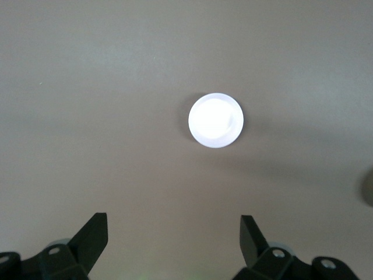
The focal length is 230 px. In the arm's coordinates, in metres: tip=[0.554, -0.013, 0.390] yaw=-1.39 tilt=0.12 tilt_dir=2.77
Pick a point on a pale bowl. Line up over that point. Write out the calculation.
Pale bowl: pixel (216, 121)
Spot straight below the gripper: (194, 137)
Error right in the picture ≈ 0.051 m
Error up in the picture ≈ 0.041 m
Picture right, in the arm's axes = (cos(yaw), sin(yaw)) = (cos(-1.39), sin(-1.39)) = (0.180, -0.984)
Picture up, in the arm's axes = (-sin(yaw), cos(yaw)) = (0.984, 0.180)
Move = error right · picture right + error up · picture up = 0.051 · (0.180, -0.984) + 0.041 · (0.984, 0.180) = (0.050, -0.043) m
Goal = tip + move = (0.554, -0.013) + (0.050, -0.043) = (0.604, -0.056) m
Distance to move = √(0.050² + (-0.043)²) = 0.066 m
Lined up before the move (within 0.02 m)? 0.066 ≥ 0.02, so no
